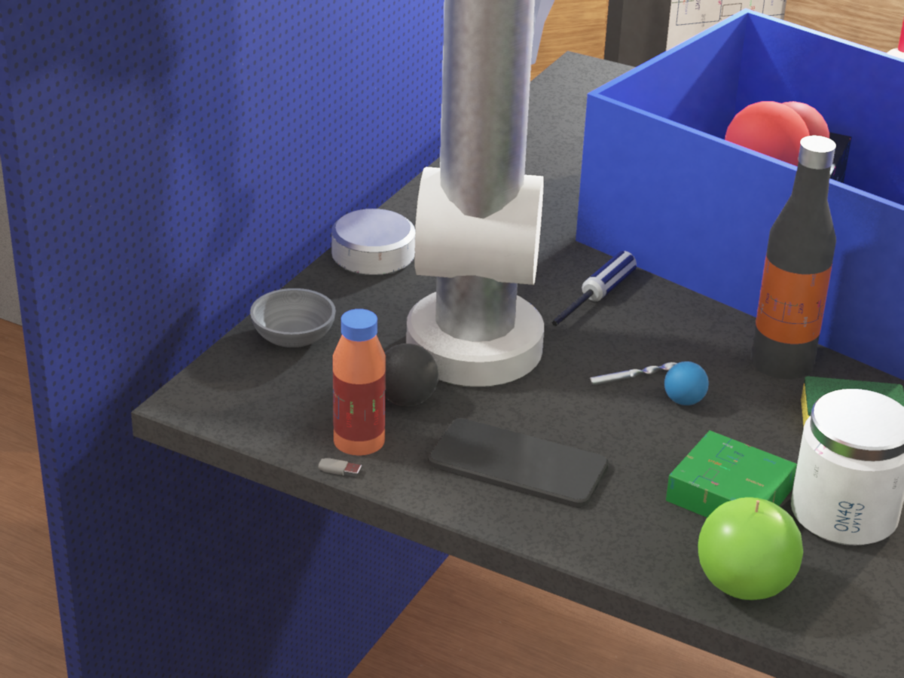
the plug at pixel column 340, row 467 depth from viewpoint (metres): 1.47
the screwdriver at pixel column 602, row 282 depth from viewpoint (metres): 1.70
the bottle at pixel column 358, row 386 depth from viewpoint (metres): 1.45
